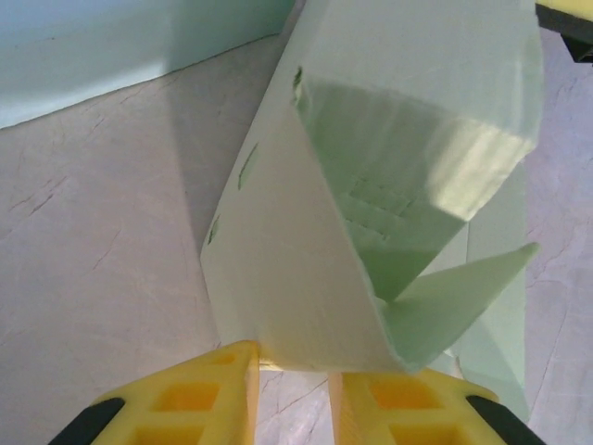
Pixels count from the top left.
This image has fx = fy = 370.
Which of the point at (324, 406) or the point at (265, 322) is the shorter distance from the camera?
the point at (265, 322)
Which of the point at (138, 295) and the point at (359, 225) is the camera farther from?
the point at (138, 295)
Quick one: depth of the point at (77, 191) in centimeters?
13.1 centimeters
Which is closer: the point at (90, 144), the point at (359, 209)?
the point at (359, 209)
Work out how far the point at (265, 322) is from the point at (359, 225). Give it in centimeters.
3.5 centimeters
